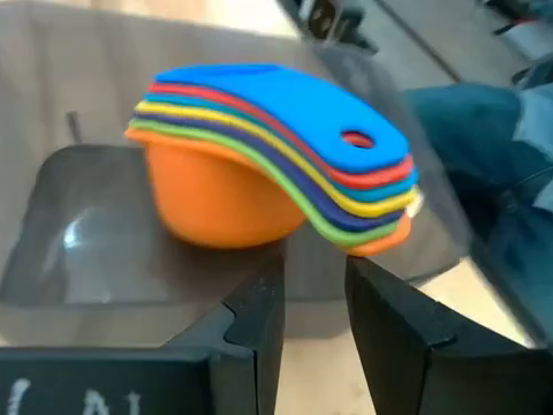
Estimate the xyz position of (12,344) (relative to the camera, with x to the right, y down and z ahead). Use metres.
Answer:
(-0.114, 0.059, 0.158)

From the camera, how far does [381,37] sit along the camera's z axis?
185.0 centimetres

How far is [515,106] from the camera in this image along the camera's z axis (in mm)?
519

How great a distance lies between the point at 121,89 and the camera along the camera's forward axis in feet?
0.884

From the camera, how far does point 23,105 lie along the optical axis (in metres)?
0.240

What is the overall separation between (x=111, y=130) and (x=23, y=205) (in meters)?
0.072

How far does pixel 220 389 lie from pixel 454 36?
8.150ft

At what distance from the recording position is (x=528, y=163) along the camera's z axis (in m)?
0.500

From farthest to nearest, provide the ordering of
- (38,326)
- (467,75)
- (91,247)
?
(467,75) > (91,247) > (38,326)

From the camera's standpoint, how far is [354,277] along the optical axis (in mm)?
94

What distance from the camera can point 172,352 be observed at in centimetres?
3.6

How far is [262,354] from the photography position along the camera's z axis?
0.068 metres

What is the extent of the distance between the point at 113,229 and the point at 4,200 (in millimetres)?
59

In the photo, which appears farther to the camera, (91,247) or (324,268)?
(324,268)

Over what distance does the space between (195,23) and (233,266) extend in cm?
25.4

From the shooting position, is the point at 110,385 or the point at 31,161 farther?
the point at 31,161

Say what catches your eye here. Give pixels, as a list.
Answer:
- measuring cups [275,150]

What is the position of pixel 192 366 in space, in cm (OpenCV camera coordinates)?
(-0.8, 1.5, 3.5)
